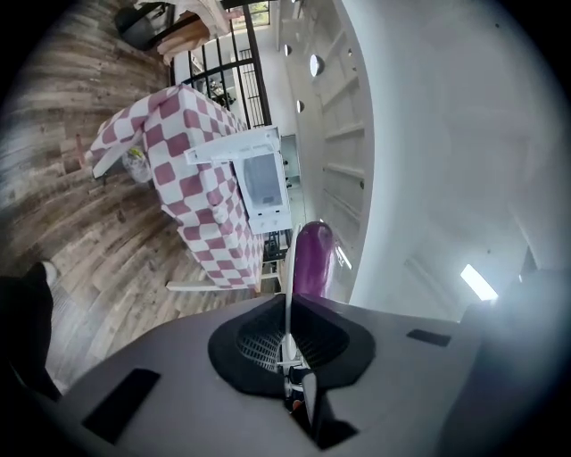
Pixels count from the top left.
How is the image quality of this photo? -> The view is bright but somewhat soft, with strong wide-angle distortion and dark corners.
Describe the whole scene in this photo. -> A gripper holds a shiny purple object in an indoor room that appears turned on its side. Beyond it, a white microwave-like appliance with its door open sits on a table covered with a checked cloth. The room has a wood-look floor, pale walls and ceiling, and dark metal bars near a window.
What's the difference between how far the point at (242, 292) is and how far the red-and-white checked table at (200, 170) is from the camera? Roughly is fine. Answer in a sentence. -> The point at (242, 292) sits deeper in the scene than the red-and-white checked table at (200, 170), by 1860 mm.
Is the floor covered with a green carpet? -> No, it looks like wood.
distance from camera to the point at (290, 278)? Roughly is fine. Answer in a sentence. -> In this image, the depth of the point at (290, 278) is roughly 108 mm.
